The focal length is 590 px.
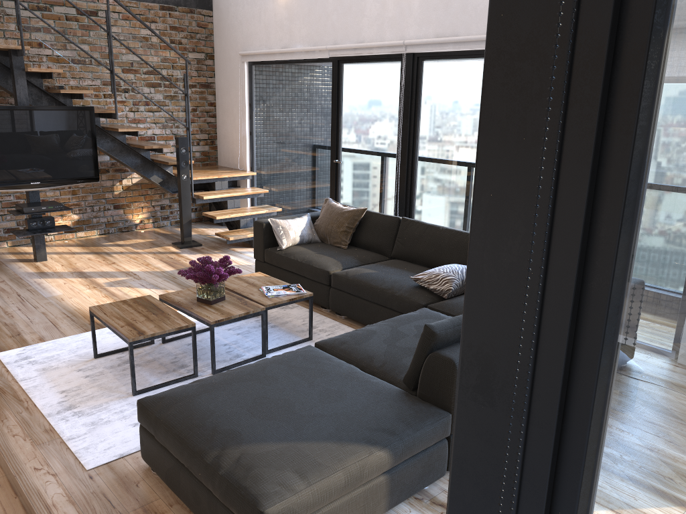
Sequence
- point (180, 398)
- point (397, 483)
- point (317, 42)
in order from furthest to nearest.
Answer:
1. point (317, 42)
2. point (180, 398)
3. point (397, 483)

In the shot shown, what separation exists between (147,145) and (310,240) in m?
2.33

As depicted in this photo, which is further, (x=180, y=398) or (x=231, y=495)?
(x=180, y=398)

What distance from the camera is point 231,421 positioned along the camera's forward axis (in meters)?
2.42

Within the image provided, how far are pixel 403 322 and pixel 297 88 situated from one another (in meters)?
3.91

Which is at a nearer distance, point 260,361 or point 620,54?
point 620,54

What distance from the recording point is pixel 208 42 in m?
7.48

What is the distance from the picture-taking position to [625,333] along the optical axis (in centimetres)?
61

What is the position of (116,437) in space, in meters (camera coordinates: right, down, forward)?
(-1.13, 0.85, 2.95)

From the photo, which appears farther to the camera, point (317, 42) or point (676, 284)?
point (317, 42)

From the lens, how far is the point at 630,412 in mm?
622

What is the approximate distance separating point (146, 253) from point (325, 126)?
92.4 inches

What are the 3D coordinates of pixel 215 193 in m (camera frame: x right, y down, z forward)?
(-1.47, -0.83, 6.83)

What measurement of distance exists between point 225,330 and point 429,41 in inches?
115

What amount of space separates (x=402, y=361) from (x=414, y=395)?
27 centimetres

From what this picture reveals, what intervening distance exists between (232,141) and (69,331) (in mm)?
3981

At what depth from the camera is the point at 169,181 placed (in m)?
7.05

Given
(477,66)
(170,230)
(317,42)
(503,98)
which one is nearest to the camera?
(503,98)

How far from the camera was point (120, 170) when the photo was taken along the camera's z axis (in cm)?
710

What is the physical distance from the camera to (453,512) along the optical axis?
0.78m

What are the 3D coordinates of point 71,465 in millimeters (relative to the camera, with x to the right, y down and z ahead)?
(-1249, 918, 2732)

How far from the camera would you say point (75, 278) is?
5462 millimetres

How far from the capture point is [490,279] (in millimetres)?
677
